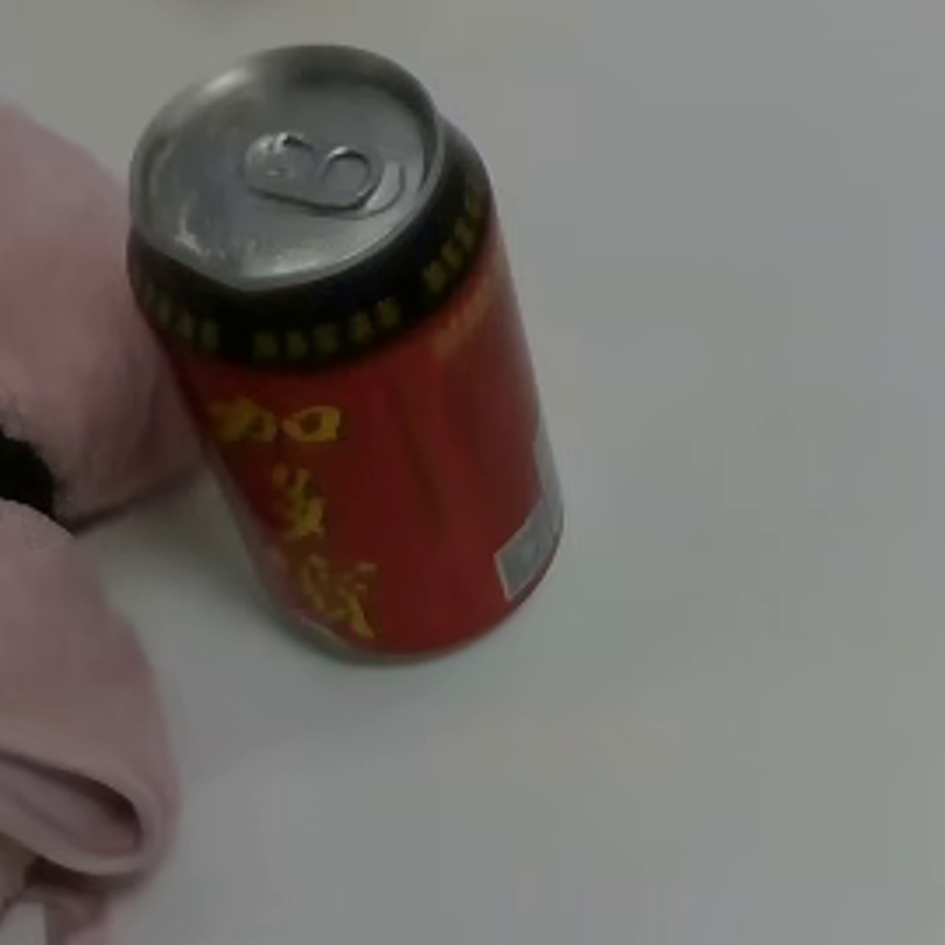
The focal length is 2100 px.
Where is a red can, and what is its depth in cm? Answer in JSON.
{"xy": [316, 260], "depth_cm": 31.0}
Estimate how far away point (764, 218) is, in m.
0.47
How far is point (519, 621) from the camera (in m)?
0.41
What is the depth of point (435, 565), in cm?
37.0
